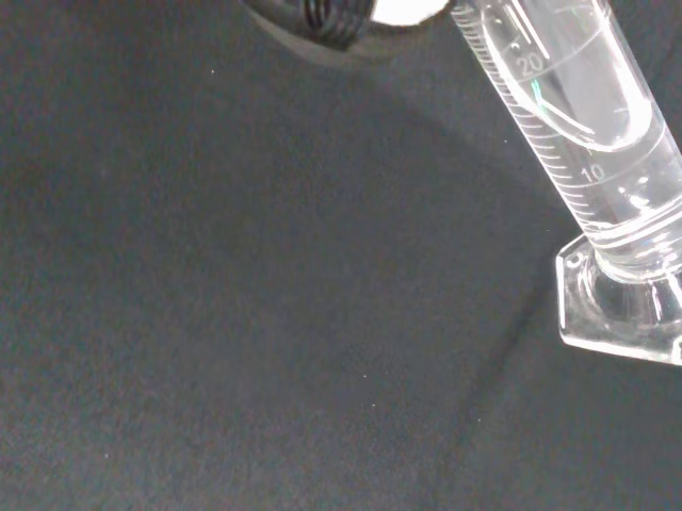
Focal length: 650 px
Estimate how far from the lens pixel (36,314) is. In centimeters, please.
24.3cm

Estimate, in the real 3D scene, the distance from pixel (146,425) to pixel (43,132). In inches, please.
4.6in

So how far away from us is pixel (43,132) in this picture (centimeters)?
24.3cm

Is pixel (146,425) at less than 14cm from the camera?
No

